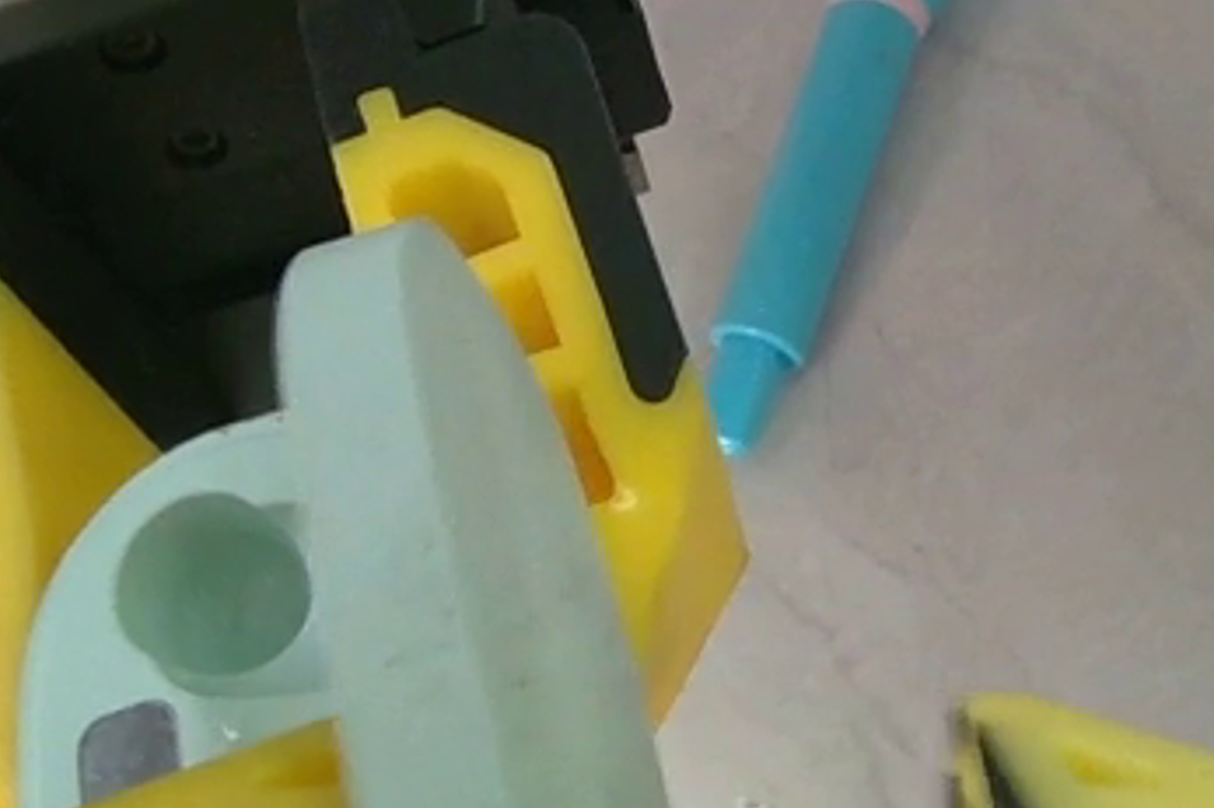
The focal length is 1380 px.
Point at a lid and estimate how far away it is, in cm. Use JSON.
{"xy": [477, 613], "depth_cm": 7.1}
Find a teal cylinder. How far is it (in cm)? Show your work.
Position in the image: (837, 148)
Edges: (781, 140), (874, 171)
Apparent size = √((874 - 781)² + (171 - 140)²) = 98 px
Actual size ≈ 3.3 cm
Distance from the camera = focal length · actual size / apparent size = 1380 · 3.3 / 98 = 46.5 cm
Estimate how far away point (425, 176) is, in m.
0.126
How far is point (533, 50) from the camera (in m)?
0.128
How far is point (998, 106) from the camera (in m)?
0.492
